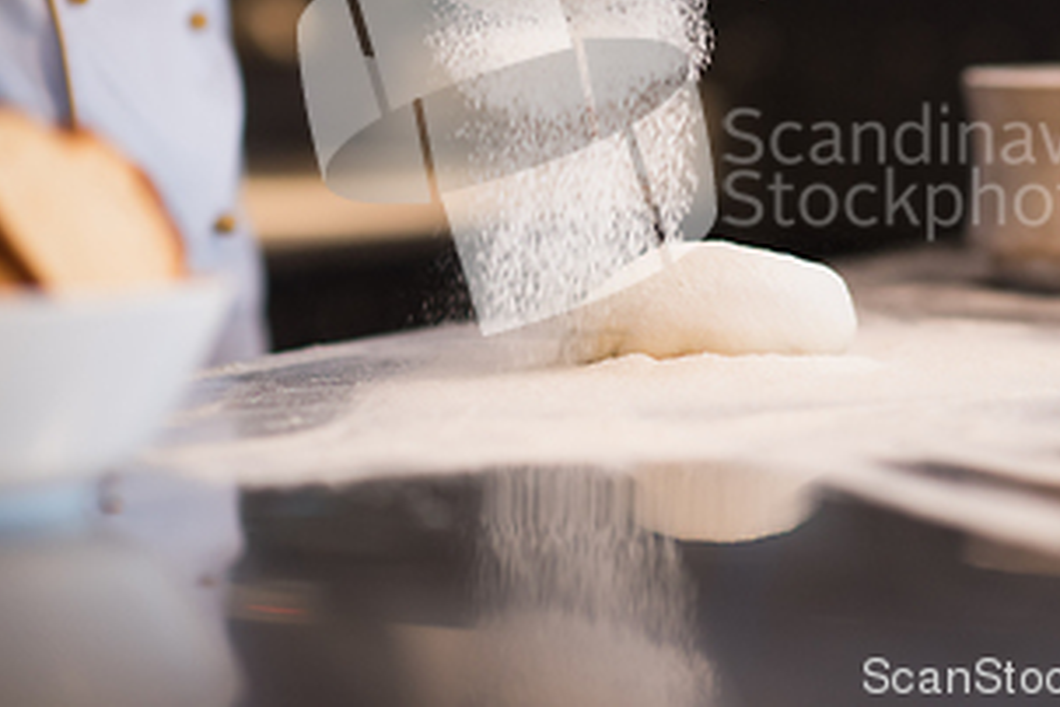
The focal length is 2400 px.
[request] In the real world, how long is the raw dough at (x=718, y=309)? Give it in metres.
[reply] 0.135
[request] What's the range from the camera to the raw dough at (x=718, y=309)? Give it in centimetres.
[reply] 115.0
